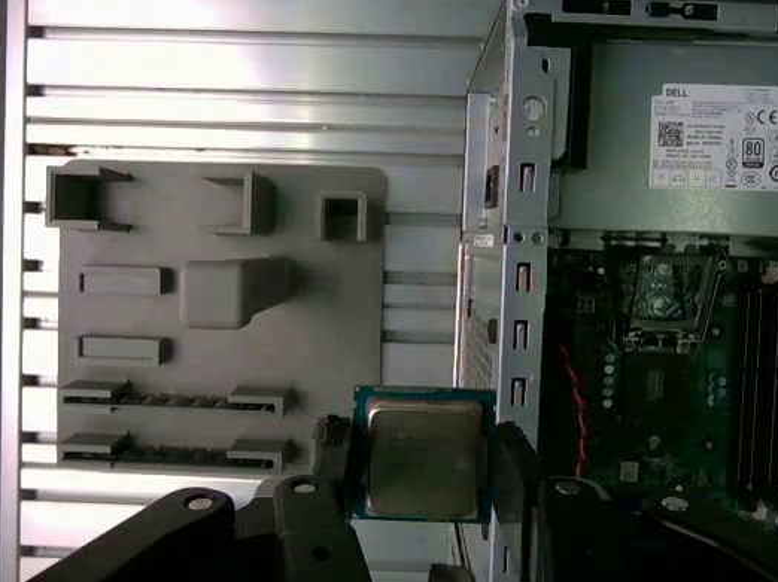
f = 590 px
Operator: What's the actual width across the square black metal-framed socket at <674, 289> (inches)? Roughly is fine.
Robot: 2 in
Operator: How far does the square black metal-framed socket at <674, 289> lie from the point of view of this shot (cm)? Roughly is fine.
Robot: 38 cm
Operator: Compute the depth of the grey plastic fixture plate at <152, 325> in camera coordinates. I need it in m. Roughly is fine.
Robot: 0.39 m
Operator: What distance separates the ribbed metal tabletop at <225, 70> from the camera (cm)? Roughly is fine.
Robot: 40 cm
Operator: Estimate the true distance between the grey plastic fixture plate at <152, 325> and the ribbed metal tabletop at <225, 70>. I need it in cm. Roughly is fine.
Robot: 18 cm
